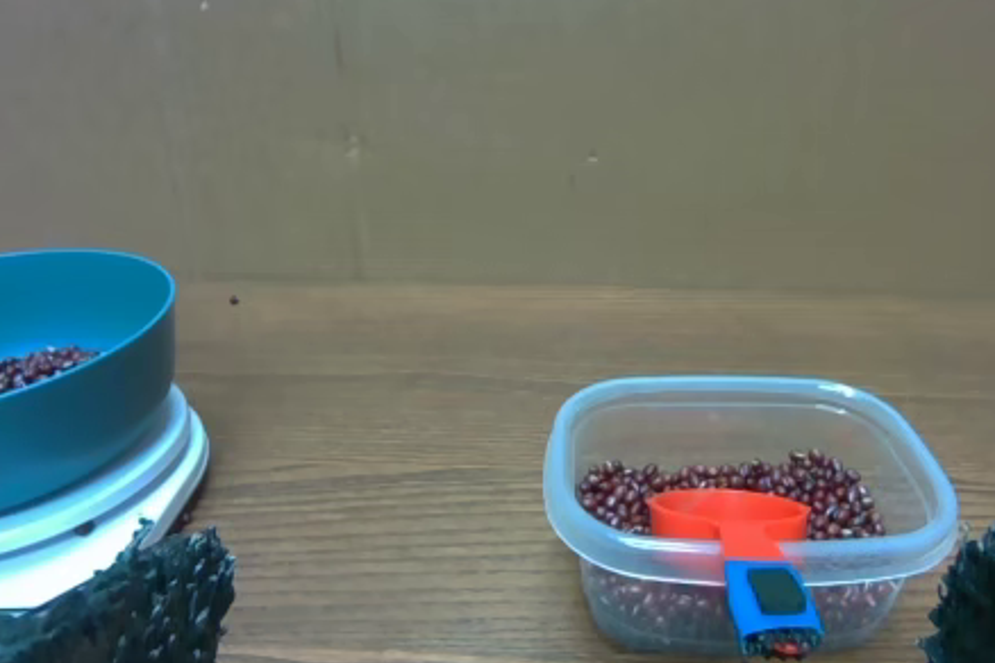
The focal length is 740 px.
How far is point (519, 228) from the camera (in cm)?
60.8
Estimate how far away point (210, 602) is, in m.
0.091
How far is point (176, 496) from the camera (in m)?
0.347
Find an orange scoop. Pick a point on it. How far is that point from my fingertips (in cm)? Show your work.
Where the fingertips would meet: at (590, 578), depth ≈ 9.5 cm
Orange scoop: at (696, 512), depth ≈ 31.1 cm
Ahead = object depth − fingertip depth = 31.1 − 9.5 = 21.6 cm
Right of the fingertips ≈ 4.4 cm
Down from the fingertips ≈ 5.1 cm
Distance = √(ahead² + right² + down²) = √(21.6² + 4.4² + 5.1²) = 22.6 cm
